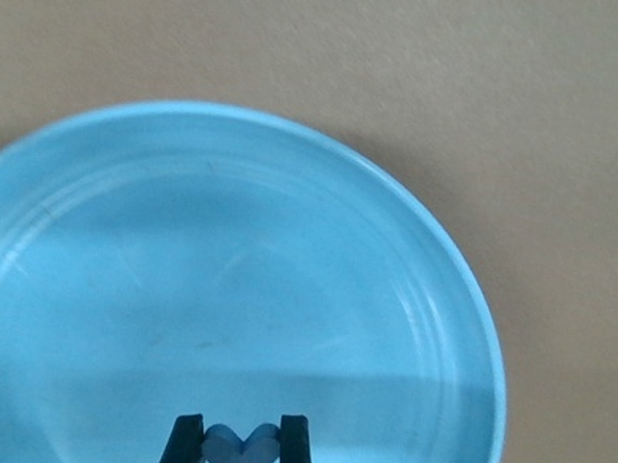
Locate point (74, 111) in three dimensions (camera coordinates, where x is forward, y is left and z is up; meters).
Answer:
(0.175, 0.075, 0.038)

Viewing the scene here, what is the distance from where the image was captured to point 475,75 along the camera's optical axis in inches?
6.98

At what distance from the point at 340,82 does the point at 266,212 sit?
47mm

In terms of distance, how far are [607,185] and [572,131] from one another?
0.02m

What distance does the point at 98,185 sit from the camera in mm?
173

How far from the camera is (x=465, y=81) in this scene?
17.8 cm

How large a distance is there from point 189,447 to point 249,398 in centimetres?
5.5

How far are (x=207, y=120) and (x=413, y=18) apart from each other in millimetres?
71

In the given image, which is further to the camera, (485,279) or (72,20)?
(485,279)

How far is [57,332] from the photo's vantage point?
184mm

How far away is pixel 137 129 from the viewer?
15.9 centimetres

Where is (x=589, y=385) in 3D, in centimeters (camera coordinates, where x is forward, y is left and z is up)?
(19.9, -9.8, -5.4)

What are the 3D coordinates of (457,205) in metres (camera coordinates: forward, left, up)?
(0.185, -0.048, 0.008)

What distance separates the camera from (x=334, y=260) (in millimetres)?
182

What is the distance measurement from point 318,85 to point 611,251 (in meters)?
0.11

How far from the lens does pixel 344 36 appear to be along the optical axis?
17.4cm

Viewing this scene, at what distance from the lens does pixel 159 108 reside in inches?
6.01

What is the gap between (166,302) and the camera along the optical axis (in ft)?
0.60

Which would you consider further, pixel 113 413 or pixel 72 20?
pixel 113 413

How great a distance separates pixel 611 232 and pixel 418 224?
0.233 ft
